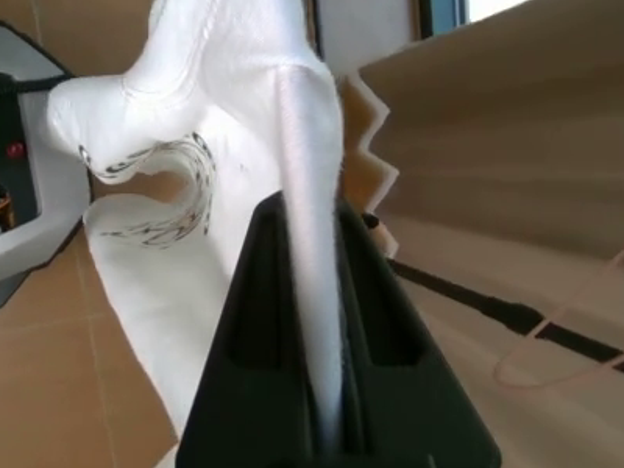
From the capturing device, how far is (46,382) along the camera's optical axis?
4.111ft

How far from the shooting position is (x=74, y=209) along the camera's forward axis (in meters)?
0.989

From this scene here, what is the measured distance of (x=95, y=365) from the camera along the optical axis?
1.287 m

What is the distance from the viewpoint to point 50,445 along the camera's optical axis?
4.221 ft

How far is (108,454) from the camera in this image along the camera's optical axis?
1343mm

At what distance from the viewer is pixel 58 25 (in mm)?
1149

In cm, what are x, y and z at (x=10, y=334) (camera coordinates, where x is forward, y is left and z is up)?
(120.3, 75.7, -25.4)

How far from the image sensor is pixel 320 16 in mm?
1243

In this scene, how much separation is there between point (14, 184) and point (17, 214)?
6.1 centimetres

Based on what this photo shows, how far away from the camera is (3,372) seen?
3.977 feet

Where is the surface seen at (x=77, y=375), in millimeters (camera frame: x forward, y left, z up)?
(1275, 615, -372)

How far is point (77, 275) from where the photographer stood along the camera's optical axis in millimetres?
1233

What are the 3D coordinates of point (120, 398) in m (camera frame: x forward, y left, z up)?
(1.325, 0.515, -0.446)

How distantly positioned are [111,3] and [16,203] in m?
0.552

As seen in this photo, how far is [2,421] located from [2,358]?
0.579 feet
